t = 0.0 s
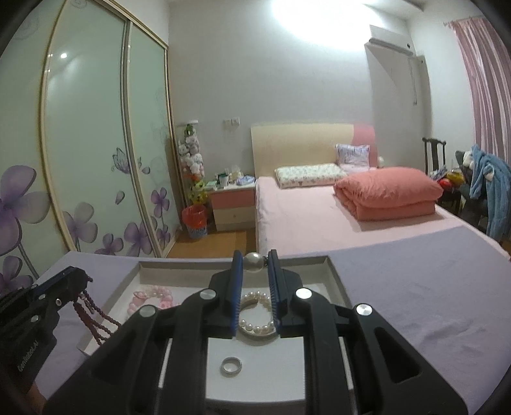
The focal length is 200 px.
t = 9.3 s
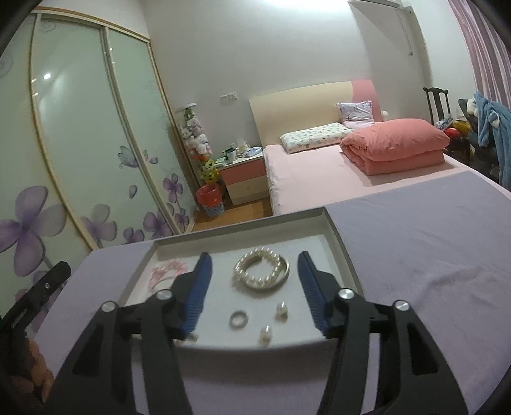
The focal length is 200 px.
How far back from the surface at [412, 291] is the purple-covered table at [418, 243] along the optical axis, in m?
Approximately 0.05 m
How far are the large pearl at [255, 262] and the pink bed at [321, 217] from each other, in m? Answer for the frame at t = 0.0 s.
Approximately 1.14 m
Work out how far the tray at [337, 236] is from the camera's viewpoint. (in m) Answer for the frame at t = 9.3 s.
Approximately 0.25 m
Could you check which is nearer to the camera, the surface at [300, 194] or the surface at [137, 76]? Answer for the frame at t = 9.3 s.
The surface at [300, 194]
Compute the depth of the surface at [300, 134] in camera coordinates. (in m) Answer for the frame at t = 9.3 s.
Approximately 1.81 m
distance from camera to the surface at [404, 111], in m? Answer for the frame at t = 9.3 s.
Approximately 1.81 m
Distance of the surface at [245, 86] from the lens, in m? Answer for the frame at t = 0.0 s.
Approximately 1.89 m
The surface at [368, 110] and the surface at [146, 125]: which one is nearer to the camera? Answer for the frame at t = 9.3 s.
The surface at [146, 125]
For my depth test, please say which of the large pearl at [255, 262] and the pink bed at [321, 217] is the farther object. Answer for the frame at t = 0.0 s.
The pink bed
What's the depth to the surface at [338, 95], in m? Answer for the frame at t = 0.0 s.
Approximately 1.90 m
